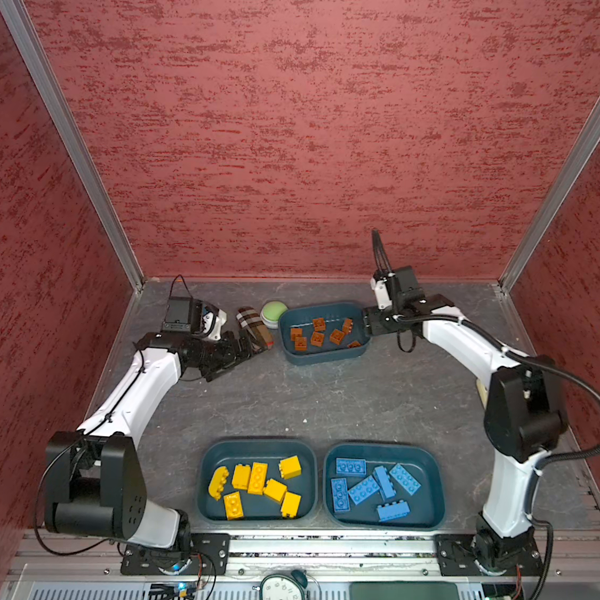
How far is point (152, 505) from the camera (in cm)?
56.9
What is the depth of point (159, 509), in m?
0.597
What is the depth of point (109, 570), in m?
0.733
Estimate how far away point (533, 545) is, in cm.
76.2
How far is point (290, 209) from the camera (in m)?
1.076
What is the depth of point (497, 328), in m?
1.141
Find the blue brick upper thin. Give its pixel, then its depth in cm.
(353, 465), 84.9 cm
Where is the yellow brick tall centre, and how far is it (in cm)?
(260, 470), 85.1 cm
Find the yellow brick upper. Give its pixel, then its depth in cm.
(234, 510), 79.4 cm
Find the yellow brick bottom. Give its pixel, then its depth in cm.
(290, 506), 78.5 cm
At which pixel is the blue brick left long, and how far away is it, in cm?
(340, 486), 84.4 cm
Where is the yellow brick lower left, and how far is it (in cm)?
(241, 476), 82.5 cm
